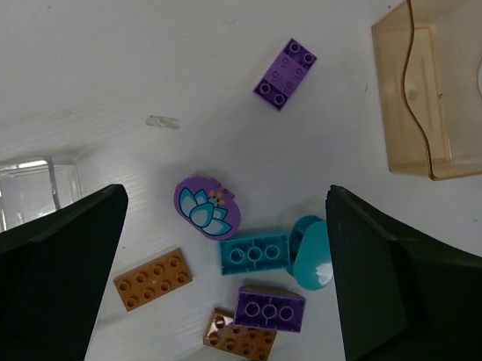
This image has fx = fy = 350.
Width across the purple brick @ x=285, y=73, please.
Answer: 31 mm or so.
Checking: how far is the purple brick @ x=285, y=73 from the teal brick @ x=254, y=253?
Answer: Around 166 mm, point to point.
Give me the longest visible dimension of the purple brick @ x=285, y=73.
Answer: That's around 60 mm.
